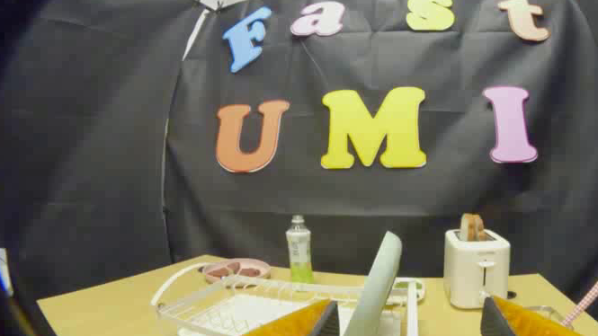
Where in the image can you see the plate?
(378, 289)

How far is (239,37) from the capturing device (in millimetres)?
1207

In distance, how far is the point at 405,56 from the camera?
938mm

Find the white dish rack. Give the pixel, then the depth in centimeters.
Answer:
(254, 313), 52.9 centimeters

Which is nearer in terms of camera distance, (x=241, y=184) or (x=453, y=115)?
(x=453, y=115)

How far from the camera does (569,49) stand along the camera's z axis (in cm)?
66.5

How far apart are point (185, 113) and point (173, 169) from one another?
0.883 feet

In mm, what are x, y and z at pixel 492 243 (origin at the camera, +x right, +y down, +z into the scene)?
(372, 175, 460)

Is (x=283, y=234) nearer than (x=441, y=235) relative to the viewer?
No

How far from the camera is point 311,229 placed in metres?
0.967

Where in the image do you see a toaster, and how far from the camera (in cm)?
[476,267], 45.7 cm

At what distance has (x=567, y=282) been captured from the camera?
57.8 cm

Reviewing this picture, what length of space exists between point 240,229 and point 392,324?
2.412ft

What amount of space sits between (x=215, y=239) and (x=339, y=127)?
684 millimetres

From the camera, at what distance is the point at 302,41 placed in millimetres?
1095

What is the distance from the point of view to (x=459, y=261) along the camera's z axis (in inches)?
19.09

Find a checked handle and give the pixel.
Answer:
[587,299]

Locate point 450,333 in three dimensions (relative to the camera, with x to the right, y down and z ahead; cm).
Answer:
(23.5, 33.8, 37.7)

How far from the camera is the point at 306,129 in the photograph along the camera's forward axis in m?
1.032

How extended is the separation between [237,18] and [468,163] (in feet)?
4.273
